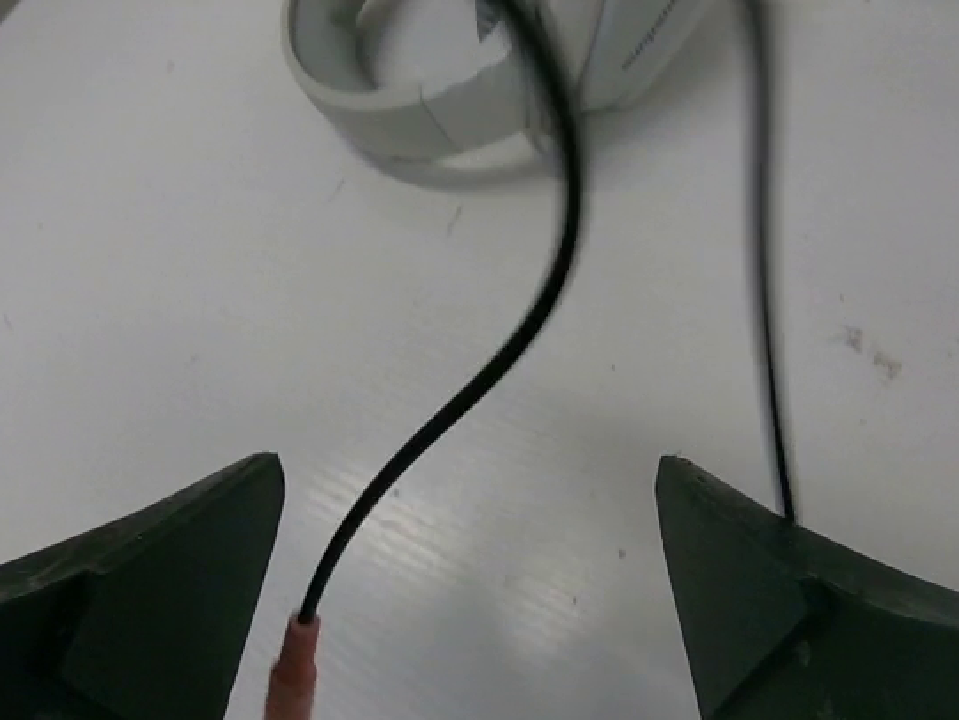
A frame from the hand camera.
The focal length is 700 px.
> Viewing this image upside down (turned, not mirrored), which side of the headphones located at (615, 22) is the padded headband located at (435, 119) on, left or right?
Right.
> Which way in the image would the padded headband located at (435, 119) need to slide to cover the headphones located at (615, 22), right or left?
Right.
